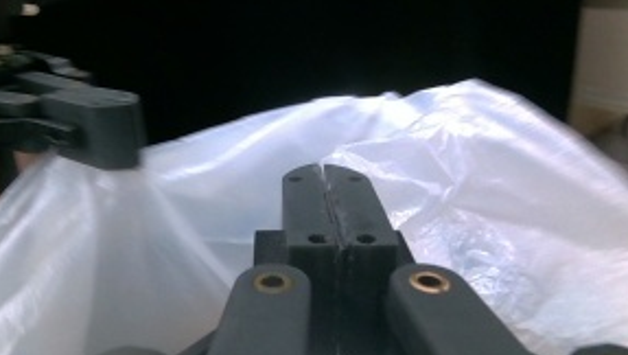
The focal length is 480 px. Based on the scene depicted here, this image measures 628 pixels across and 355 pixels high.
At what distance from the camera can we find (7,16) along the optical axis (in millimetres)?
213

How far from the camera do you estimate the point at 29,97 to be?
0.18m

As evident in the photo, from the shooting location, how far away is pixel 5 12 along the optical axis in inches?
8.34

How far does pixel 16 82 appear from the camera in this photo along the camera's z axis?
0.678ft

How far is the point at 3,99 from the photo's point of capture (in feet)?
0.60

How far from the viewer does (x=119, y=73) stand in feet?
2.87

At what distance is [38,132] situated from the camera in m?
0.17
